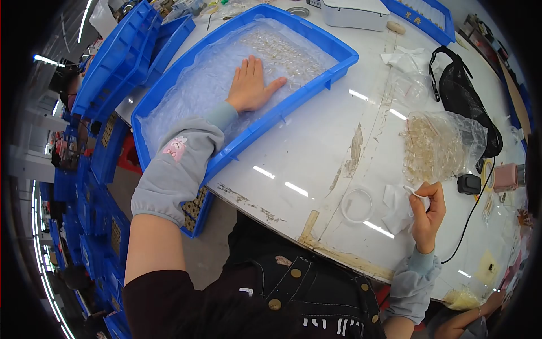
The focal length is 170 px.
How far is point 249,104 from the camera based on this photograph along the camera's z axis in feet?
1.071

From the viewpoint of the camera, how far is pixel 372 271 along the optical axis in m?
0.285

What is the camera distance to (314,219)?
0.323 meters

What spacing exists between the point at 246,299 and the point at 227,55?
539 millimetres

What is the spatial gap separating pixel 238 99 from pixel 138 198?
25.4cm

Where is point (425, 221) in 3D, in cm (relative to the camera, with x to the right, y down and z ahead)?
(24.1, 7.5, 19.2)

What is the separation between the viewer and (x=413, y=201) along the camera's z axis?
219mm

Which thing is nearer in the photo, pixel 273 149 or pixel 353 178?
pixel 353 178

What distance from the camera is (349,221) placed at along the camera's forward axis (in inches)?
12.09

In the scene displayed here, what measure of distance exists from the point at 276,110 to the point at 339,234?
0.261 meters

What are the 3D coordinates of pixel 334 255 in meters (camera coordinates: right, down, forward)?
(0.118, 0.162, 0.306)

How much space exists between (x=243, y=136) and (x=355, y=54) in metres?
0.285

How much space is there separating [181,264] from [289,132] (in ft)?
1.009

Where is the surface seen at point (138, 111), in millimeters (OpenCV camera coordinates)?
(-437, -199, 395)

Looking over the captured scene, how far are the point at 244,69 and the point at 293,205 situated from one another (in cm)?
34.1

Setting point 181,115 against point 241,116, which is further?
point 181,115

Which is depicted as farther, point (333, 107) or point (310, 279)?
point (333, 107)

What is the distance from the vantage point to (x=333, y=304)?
0.181 m

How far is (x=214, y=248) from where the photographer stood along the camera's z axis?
1257 millimetres

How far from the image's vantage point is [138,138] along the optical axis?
1.230ft

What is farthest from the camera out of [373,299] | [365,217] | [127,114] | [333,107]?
[127,114]

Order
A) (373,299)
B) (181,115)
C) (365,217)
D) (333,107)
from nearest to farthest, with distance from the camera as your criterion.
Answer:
1. (373,299)
2. (365,217)
3. (333,107)
4. (181,115)

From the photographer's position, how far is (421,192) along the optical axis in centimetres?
20.9
